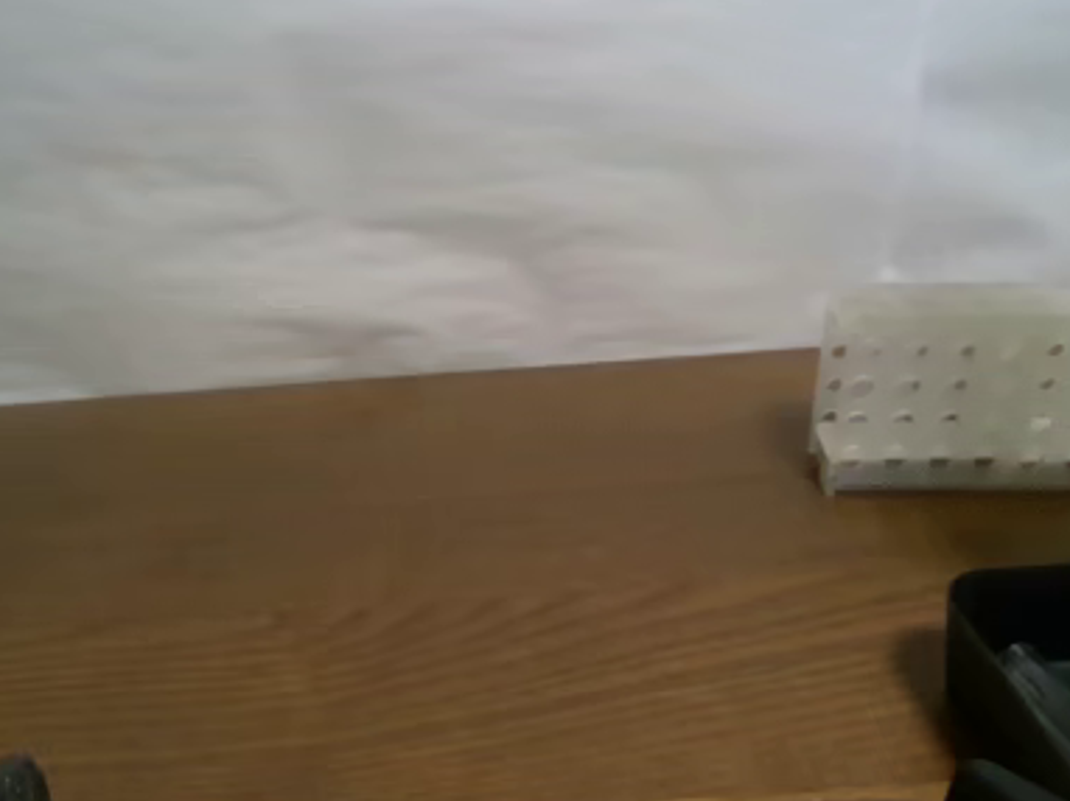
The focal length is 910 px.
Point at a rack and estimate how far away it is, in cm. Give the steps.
Pixel: (998, 396)
Edges: (992, 283), (994, 488)
Apparent span = sqrt((994 - 992)^2 + (488 - 283)^2) = 205 px
True span: about 10.5 cm
Distance = focal length * true span / apparent span = 910 * 10.5 / 205 = 46.6 cm
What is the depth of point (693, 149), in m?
0.571
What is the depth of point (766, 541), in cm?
44.0
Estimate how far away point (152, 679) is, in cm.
38.2
